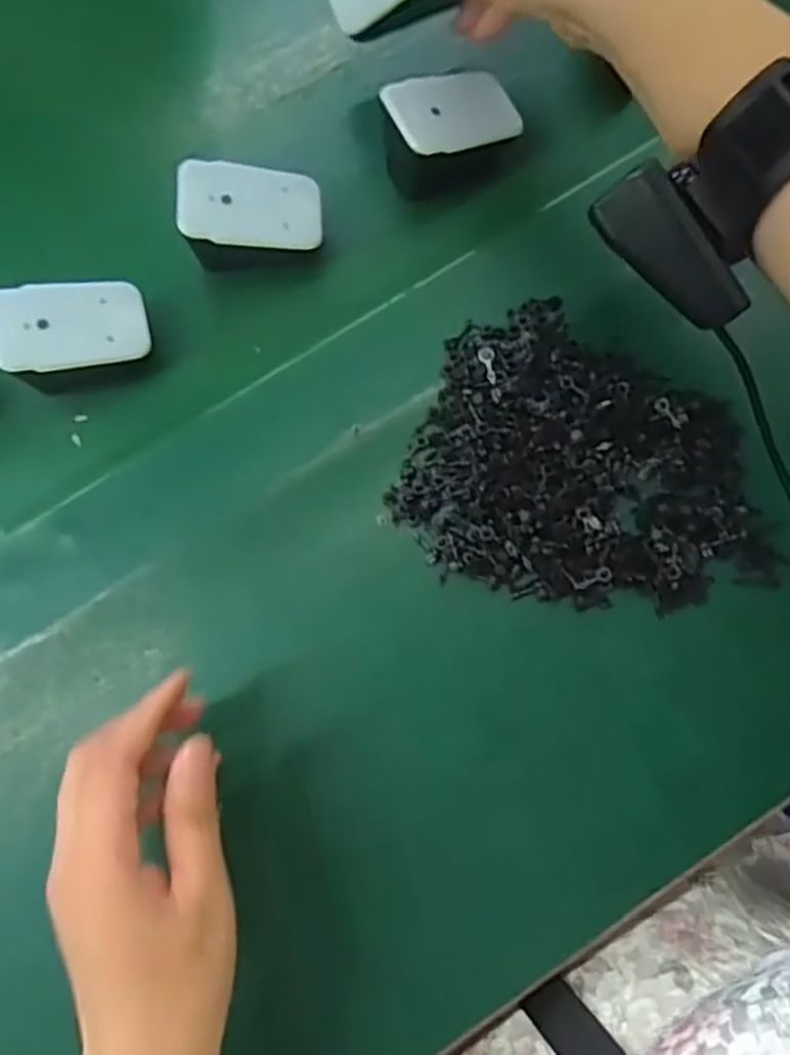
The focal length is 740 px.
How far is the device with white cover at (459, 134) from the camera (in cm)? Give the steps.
Edge pixels: (382, 129), (524, 129)
True size ≈ 7.4 cm
Size in the image = 524 − 382 = 142 px
Depth = focal length × true size / size in the image = 740 × 7.4 / 142 = 38.6 cm
